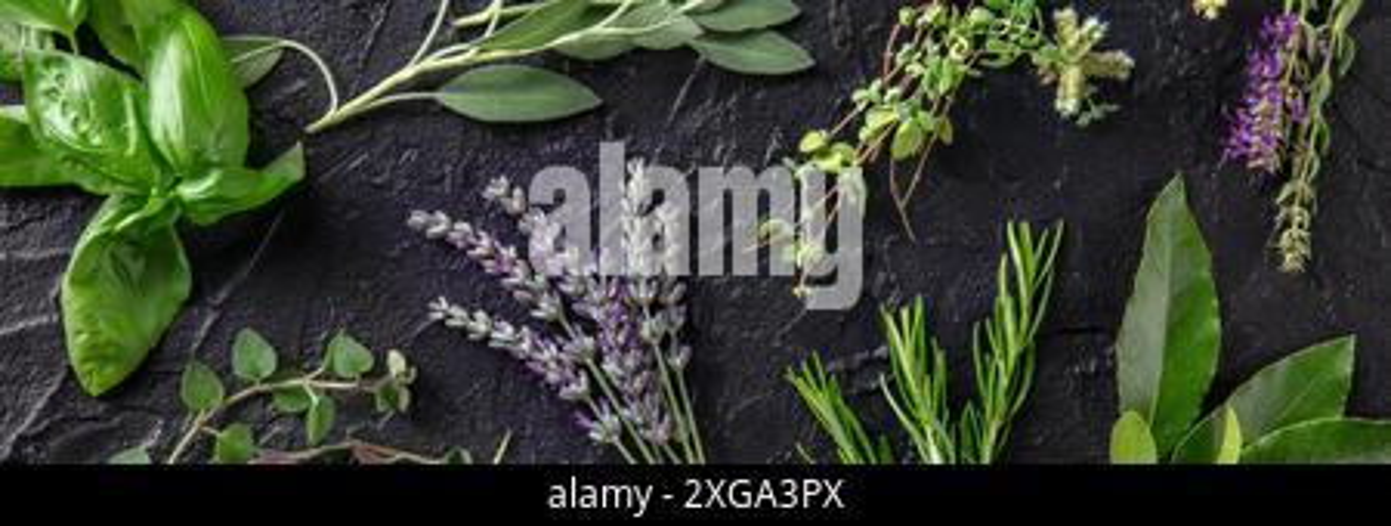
Operator: I'd like the distance from the camera to the lavender bunch at (x=588, y=320). In inches, please. Round it.
Robot: around 26 inches
Operator: So how far away from us is point (x=975, y=193) in this picture in inches? Round it.
Robot: around 27 inches
Operator: What's the camera depth reading for the rosemary sprig at (x=931, y=372) in inches? Round it.
Robot: around 27 inches
Operator: Tell me if point (x=808, y=103) is nearer to the camera than 10 inches. Write 1 for yes and 0 for no.
Robot: 0
Operator: Point (x=873, y=314): more than 50 inches from the lens or not? Write 1 for yes and 0 for no.
Robot: 0
Operator: How far is point (x=66, y=403) from me, looking through this camera in inches? Round it.
Robot: around 26 inches
